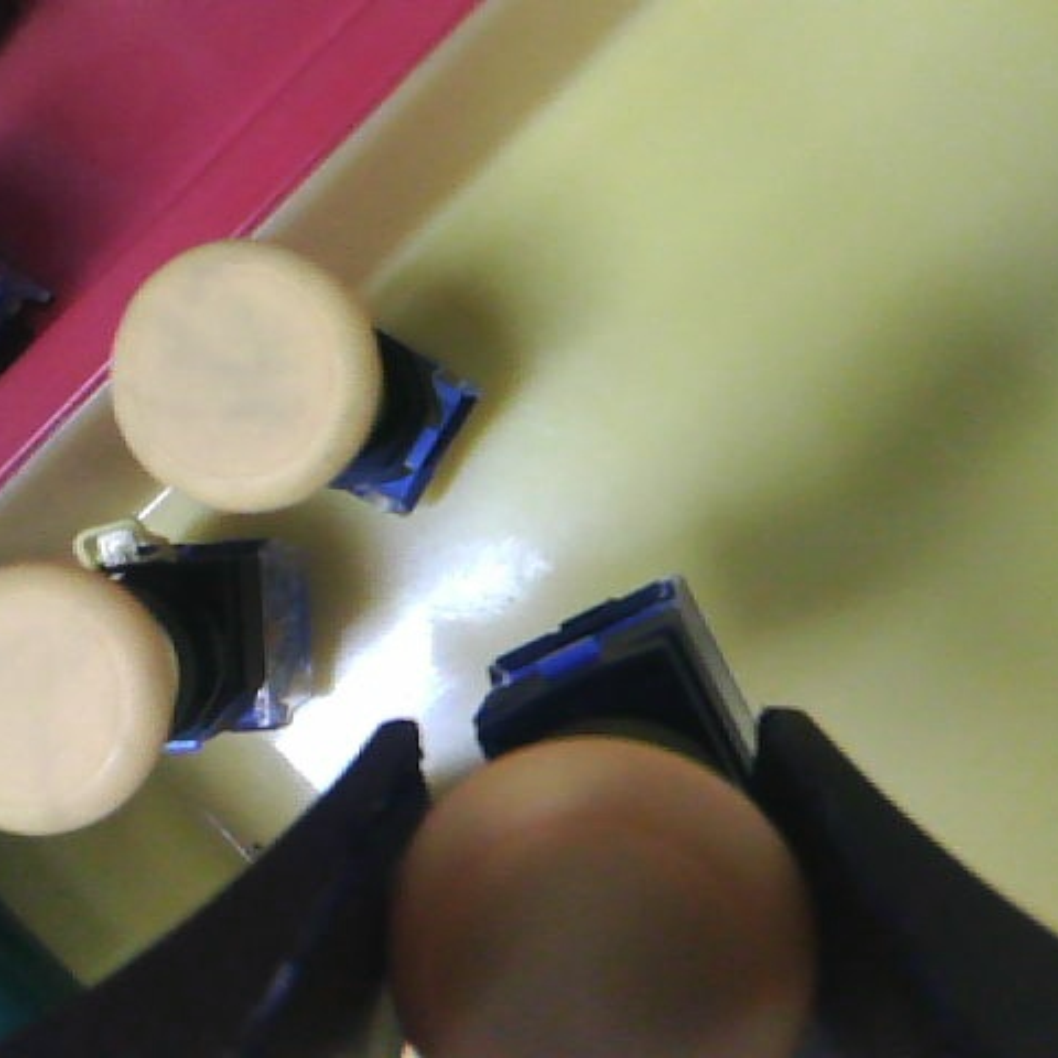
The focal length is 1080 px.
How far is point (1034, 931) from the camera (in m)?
0.074
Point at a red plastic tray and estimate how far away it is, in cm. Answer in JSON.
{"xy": [131, 131], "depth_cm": 22.8}
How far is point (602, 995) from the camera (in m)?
0.085
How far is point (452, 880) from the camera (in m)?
0.088
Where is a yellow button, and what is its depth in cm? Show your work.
Location: (42, 671)
Opposite edges: (5, 830), (71, 569)
Apparent size = sqrt((71 - 5)**2 + (830 - 569)**2) = 269 px
True size ~ 3.8 cm
Depth = focal length * true size / apparent size = 1080 * 3.8 / 269 = 15.3 cm
